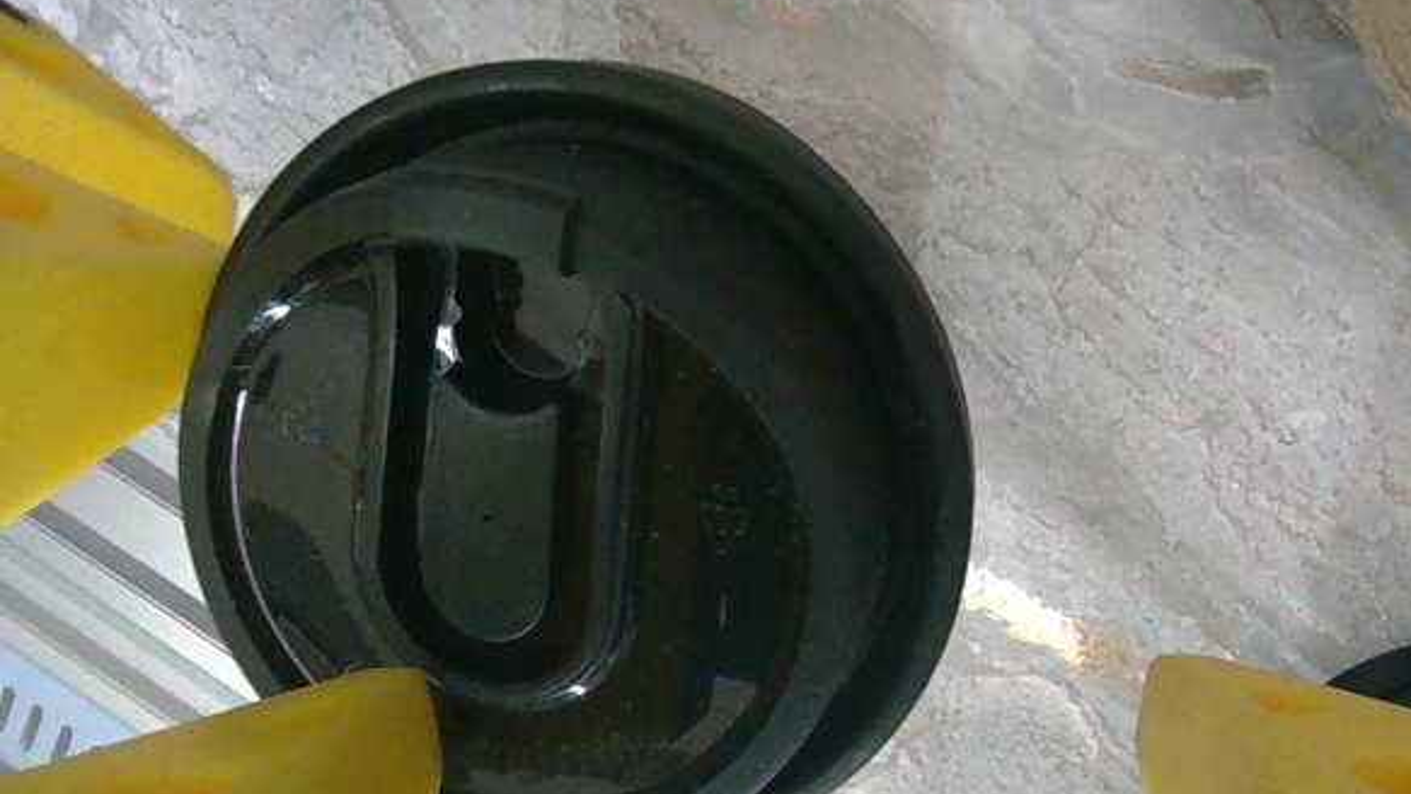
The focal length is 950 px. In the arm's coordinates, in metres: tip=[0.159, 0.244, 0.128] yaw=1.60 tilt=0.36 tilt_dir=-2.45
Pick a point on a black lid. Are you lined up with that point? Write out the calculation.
Black lid: pixel (572, 415)
Where the gripper would land: (798, 683)
Offset right in the picture ≈ -0.024 m
Offset up in the picture ≈ 0.028 m
Picture right, in the arm's axes = (cos(yaw), sin(yaw)) = (cos(1.60), sin(1.60)) = (-0.029, 1.000)
Picture up, in the arm's axes = (-sin(yaw), cos(yaw)) = (-1.000, -0.029)
Move = offset right · picture right + offset up · picture up = -0.024 · (-0.029, 1.000) + 0.028 · (-1.000, -0.029) = (-0.027, -0.025) m
New position = tip + move = (0.159, 0.244) + (-0.027, -0.025) = (0.132, 0.219) m
Length of the move = √((-0.027)² + (-0.025)²) = 0.037 m
Lined up (within 0.02 m)? 0.037 ≥ 0.02, so no
